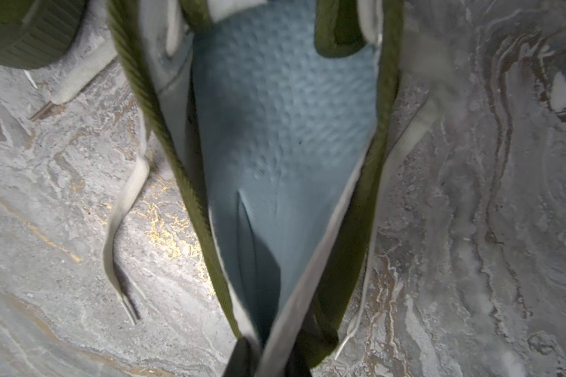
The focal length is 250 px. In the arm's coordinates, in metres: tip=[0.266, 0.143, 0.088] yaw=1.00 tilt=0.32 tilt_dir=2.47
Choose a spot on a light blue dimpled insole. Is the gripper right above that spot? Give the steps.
Light blue dimpled insole: pixel (286, 103)
Going straight down, the gripper lands at: (270, 353)
Offset right in the picture ≈ 0.009 m
Offset up in the picture ≈ 0.092 m
Picture right, in the arm's axes = (cos(yaw), sin(yaw)) = (cos(1.00), sin(1.00)) = (0.540, 0.841)
Picture up, in the arm's axes = (-sin(yaw), cos(yaw)) = (-0.841, 0.540)
Move = offset right · picture right + offset up · picture up = 0.009 · (0.540, 0.841) + 0.092 · (-0.841, 0.540) = (-0.073, 0.057) m
Goal = tip + move = (0.266, 0.143) + (-0.073, 0.057) = (0.193, 0.200) m
Distance to move = √((-0.073)² + 0.057²) = 0.093 m
Lined up (within 0.02 m)? 0.093 ≥ 0.02, so no
